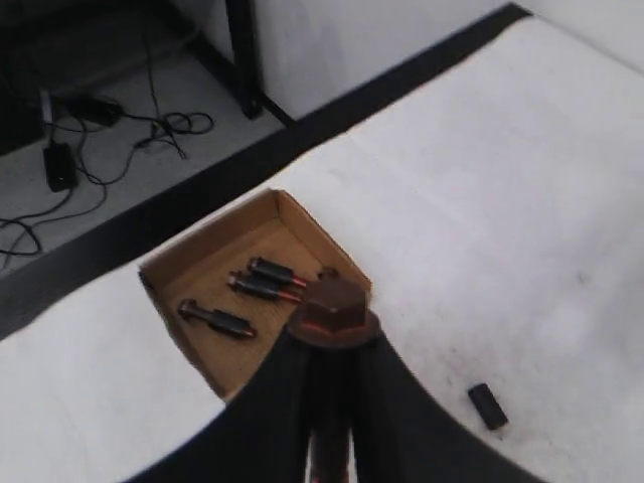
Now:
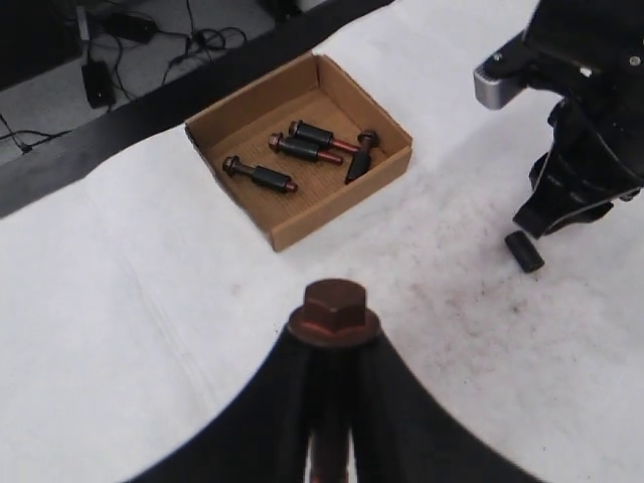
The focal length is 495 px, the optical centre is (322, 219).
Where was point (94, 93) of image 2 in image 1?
[55, 177]
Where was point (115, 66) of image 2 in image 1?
[78, 149]
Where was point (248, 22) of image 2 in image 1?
[215, 106]
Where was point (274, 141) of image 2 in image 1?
[232, 280]
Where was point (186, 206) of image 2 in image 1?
[136, 356]
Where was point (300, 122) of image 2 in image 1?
[259, 259]
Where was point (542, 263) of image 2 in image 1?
[506, 419]
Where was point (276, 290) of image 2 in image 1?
hidden
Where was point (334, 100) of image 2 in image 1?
[294, 232]
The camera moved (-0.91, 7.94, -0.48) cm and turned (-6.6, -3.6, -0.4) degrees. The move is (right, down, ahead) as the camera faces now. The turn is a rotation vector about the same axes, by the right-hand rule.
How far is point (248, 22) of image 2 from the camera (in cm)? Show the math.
Match in image 1: (215, 106)
Lens distortion: small
Corrected for the turn = (215, 106) rotated by (6.6, 3.6, 0.4) degrees = (245, 45)
Parallax in y = 45 - 22 = 23 px
Pixels from centre = 45 - 219 = -174 px
Depth = (focal length * move down - pixels from centre * move ahead) / parallax = (495 * 7.94 - (-174) * (-0.48)) / 23 = (3930.3 - 83.52) / 23 = 3846.78 / 23 = 167.3 cm
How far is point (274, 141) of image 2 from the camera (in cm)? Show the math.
Match in image 1: (232, 280)
Lens distortion: small
Corrected for the turn = (232, 280) rotated by (6.6, 3.6, 0.4) degrees = (264, 222)
Parallax in y = 222 - 141 = 81 px
Pixels from centre = 222 - 219 = 3 px
Depth = (focal length * move down - pixels from centre * move ahead) / parallax = (495 * 7.94 - 3 * (-0.48)) / 81 = (3930.3 - (-1.44)) / 81 = 3931.74 / 81 = 48.5 cm
